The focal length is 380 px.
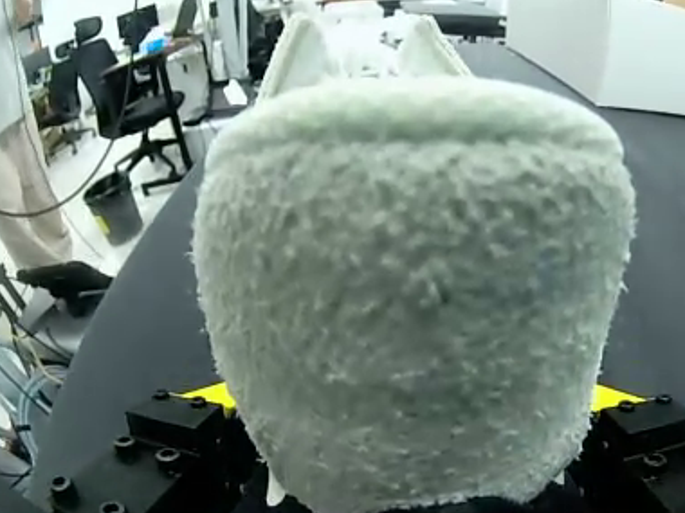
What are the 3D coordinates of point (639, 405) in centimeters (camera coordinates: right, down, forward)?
(6.5, 3.5, 6.2)

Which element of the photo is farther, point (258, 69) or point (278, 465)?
point (258, 69)

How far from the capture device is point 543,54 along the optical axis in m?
0.449

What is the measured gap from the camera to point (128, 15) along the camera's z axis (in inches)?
112.53

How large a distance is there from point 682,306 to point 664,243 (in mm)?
50

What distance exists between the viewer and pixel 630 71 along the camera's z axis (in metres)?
0.294

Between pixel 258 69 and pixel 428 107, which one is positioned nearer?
pixel 428 107

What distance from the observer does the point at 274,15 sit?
345.6 cm

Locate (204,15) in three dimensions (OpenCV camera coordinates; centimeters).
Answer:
(-85.3, -133.1, 175.5)

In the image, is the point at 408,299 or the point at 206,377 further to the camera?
the point at 206,377

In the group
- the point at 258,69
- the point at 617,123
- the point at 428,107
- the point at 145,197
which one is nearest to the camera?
the point at 428,107

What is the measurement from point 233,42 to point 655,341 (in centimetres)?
221.4

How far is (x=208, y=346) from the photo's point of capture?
0.518ft

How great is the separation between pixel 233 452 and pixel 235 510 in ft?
0.133

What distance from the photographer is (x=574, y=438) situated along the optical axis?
0.057 metres

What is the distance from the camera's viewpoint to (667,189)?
197 mm

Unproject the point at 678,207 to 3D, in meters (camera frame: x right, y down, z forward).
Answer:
(0.222, -0.032, 0.180)

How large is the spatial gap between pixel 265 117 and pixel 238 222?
0.015 m

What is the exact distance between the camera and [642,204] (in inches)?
7.41

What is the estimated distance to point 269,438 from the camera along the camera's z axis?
66 mm

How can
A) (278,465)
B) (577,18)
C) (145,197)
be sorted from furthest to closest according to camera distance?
(145,197)
(577,18)
(278,465)

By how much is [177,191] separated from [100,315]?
126 mm

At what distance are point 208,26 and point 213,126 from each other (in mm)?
637
